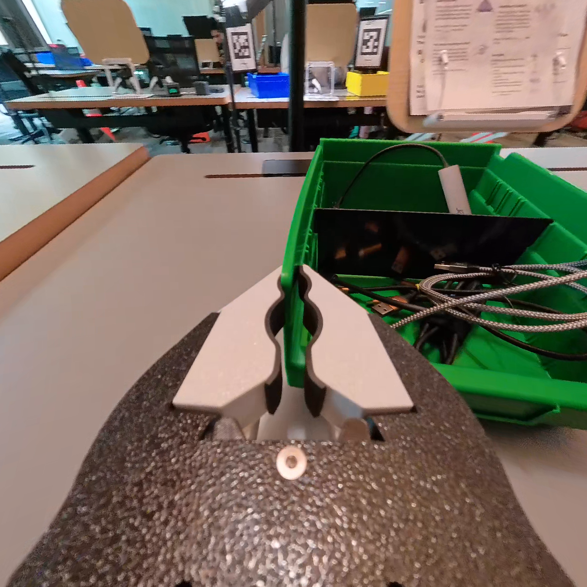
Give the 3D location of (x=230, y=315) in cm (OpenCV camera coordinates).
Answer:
(-2.5, 0.8, 9.6)

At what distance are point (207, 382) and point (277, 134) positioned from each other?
4062 mm

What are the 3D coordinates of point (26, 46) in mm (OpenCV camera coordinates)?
(-1799, -1665, 1659)

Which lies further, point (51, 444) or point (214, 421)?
point (51, 444)

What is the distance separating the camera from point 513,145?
3.339 metres

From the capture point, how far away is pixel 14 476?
0.145 meters

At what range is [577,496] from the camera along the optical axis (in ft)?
0.449

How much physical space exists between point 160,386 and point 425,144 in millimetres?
357

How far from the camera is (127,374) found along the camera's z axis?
0.191 m

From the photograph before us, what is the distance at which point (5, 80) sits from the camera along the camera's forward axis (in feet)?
8.783

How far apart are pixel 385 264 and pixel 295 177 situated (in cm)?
33.7

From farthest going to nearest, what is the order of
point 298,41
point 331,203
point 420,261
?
point 298,41, point 331,203, point 420,261

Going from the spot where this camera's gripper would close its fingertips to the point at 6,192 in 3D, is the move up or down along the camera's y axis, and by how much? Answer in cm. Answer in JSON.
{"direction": "up", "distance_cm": 14.5}

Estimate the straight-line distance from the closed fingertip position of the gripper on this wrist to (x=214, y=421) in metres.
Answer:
0.104

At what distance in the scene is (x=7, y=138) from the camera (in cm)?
347.2

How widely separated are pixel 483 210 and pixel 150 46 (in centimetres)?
314.2

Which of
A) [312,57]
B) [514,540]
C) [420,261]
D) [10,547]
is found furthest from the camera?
[312,57]

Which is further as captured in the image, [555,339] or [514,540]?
[555,339]

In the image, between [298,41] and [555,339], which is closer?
[555,339]

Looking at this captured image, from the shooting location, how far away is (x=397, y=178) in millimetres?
319

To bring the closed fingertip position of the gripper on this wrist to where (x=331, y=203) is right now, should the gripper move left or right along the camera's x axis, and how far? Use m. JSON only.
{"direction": "right", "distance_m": 0.054}

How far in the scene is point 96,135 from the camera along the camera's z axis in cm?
200.5

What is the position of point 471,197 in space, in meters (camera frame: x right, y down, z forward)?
(0.226, -0.121, 0.312)

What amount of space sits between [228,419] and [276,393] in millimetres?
18

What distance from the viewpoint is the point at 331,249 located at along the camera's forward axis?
24.0cm

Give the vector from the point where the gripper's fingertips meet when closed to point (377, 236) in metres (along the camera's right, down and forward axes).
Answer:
(0.078, -0.038, 0.077)

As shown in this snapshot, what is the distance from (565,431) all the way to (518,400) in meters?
0.082
